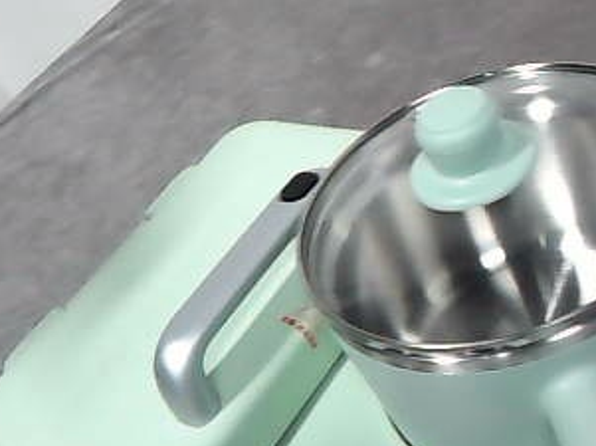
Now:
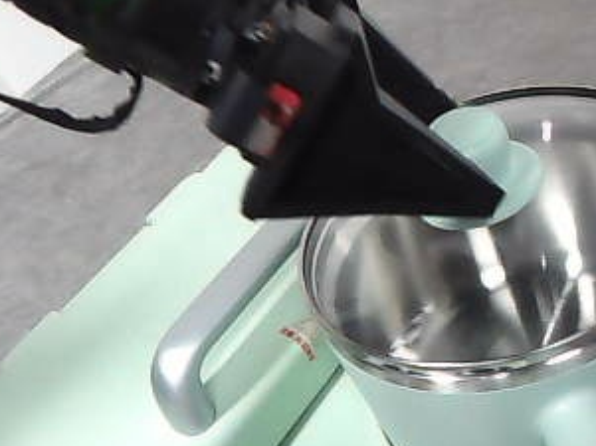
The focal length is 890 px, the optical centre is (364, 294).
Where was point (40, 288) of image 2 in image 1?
[41, 287]
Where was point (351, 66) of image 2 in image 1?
moved
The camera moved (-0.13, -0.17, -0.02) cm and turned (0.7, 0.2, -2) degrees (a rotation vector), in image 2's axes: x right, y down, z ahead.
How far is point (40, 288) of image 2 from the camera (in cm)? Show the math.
In image 1: (41, 287)
Lens distortion: small
Corrected for the turn = (41, 287) rotated by (-0.7, -0.2, 2) degrees = (38, 287)
Shift in x = 38 - 40 = -2 px, too small to triangulate
Depth: about 68.3 cm
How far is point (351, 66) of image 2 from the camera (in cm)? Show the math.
In image 1: it moved, so can't triangulate
Depth: about 27.0 cm
